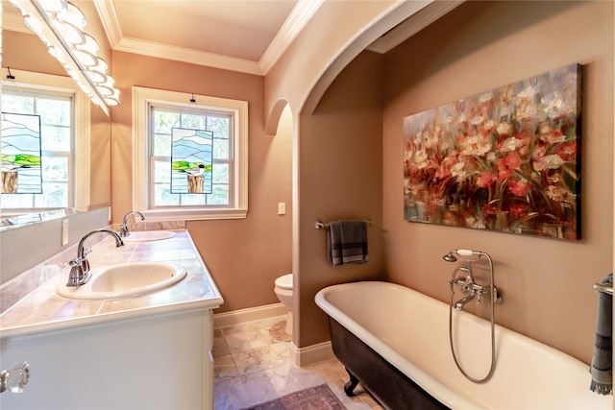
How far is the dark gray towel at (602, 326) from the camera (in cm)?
80.9
